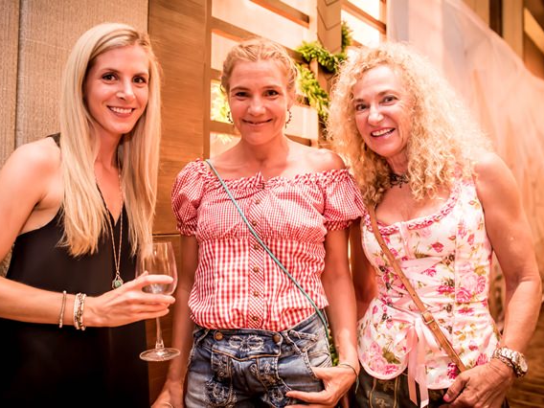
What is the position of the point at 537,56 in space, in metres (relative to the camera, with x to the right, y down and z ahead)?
(5.18, -2.87, 9.34)

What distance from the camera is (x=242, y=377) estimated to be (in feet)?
4.48

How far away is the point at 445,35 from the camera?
4681mm

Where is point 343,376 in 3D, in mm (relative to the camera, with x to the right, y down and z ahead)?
(214, 521, 1416)

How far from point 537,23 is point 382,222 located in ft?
28.4

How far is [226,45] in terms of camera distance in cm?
333

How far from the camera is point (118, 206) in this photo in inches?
58.7

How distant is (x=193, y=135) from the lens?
270 centimetres

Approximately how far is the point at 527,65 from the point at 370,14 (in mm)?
5155

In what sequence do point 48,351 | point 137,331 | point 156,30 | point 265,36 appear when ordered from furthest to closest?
point 265,36, point 156,30, point 137,331, point 48,351

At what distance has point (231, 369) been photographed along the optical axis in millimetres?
1375

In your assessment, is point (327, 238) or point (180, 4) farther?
point (180, 4)

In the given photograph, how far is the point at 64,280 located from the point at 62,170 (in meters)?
0.31

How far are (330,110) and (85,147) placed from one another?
37.9 inches

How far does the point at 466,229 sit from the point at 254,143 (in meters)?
0.73

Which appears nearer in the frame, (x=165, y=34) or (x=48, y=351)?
(x=48, y=351)

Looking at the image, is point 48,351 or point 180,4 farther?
point 180,4

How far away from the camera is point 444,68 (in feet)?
15.1

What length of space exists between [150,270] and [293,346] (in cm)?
51

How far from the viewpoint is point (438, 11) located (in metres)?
4.58

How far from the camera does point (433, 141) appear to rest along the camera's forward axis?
1.61 meters

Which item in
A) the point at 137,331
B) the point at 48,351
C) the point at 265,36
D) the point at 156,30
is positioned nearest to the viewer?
the point at 48,351

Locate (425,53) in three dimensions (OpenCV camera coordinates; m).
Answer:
(1.41, -1.38, 4.35)
